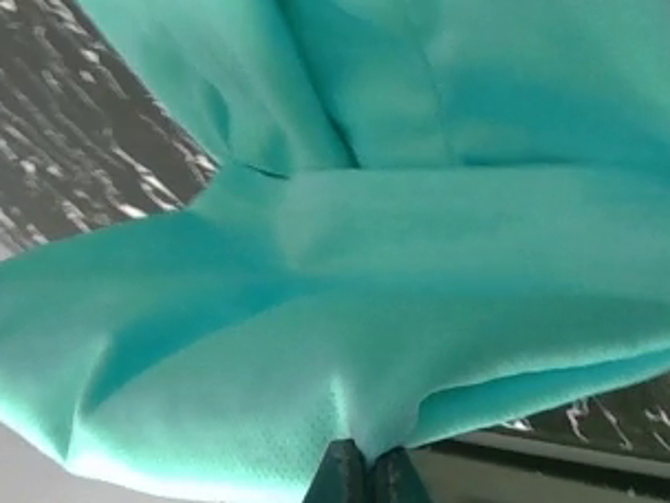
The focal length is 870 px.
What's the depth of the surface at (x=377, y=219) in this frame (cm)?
I'd say 26.6 cm.

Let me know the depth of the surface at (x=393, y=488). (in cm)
11.0 cm, roughly.

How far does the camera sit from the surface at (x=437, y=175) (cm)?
Approximately 26.9 cm.

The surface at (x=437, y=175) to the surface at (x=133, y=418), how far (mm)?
They're about 120 mm apart.

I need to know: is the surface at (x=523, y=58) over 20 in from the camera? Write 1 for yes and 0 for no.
0

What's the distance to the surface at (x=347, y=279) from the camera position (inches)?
About 9.7 in.

